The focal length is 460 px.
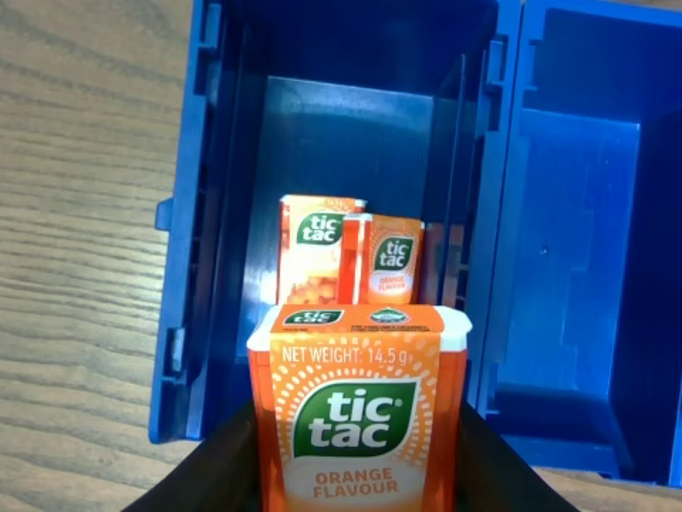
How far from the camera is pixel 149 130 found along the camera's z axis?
0.724 feet

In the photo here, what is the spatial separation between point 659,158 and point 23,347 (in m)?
0.308

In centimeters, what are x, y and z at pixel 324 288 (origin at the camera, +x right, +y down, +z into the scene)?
(-0.6, 1.3, 18.8)

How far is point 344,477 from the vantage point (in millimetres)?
79

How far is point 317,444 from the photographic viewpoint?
78mm

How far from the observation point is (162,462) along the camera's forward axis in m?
0.220

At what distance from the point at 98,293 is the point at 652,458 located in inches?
10.04

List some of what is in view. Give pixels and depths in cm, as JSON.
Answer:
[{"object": "orange candy box", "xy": [361, 410], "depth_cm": 7.6}]

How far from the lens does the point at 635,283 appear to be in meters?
0.212

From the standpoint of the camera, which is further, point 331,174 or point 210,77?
point 331,174

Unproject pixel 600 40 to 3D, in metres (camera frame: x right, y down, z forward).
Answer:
(0.088, -0.073, 0.154)

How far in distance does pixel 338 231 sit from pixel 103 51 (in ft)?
0.479

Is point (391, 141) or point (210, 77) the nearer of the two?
point (210, 77)

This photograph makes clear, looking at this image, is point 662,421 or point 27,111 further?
point 27,111

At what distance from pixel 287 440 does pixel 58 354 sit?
0.622 ft

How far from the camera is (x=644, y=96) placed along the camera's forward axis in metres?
0.190

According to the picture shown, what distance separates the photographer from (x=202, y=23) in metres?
0.135

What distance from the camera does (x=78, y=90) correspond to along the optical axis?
0.220 metres
